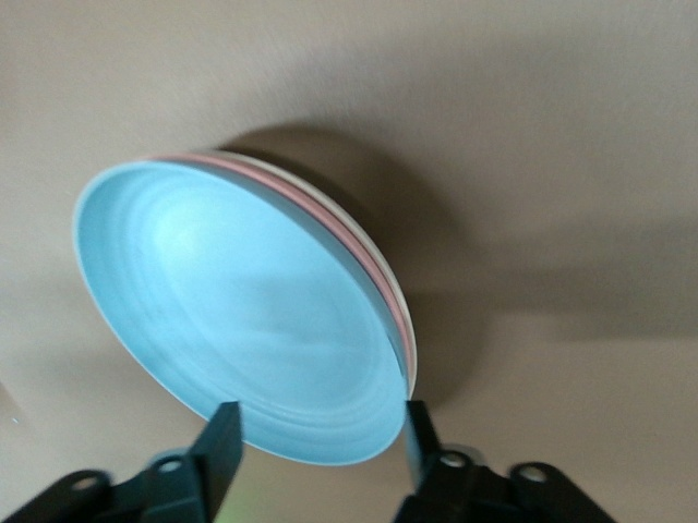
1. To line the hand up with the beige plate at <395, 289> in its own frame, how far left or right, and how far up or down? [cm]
right by 2.9 centimeters, then up by 4.7 centimeters
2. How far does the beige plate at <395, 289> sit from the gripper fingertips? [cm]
5.8 centimeters
